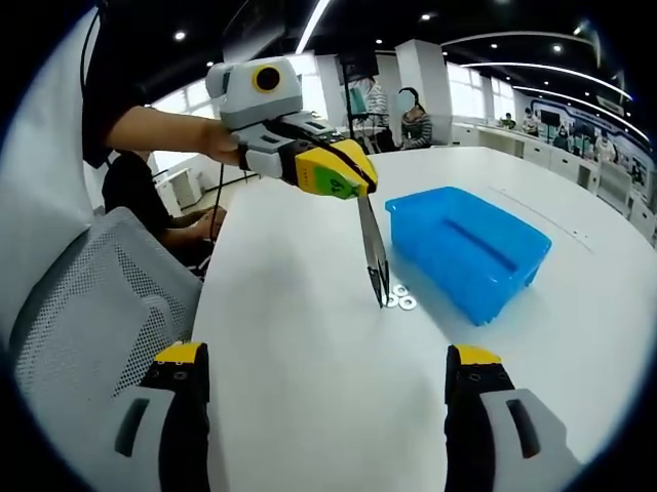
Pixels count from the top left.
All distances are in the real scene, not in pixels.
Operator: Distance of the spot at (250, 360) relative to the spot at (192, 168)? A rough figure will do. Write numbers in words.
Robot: four hundred seventy-six centimetres
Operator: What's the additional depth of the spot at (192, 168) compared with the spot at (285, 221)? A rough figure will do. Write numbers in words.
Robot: three hundred twenty-four centimetres
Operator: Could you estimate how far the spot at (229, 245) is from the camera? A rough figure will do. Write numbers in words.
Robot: thirty-three centimetres
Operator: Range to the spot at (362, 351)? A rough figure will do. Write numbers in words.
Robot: fifteen centimetres
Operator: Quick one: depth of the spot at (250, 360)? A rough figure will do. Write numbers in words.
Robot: sixteen centimetres
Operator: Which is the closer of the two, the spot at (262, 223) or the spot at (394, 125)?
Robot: the spot at (262, 223)
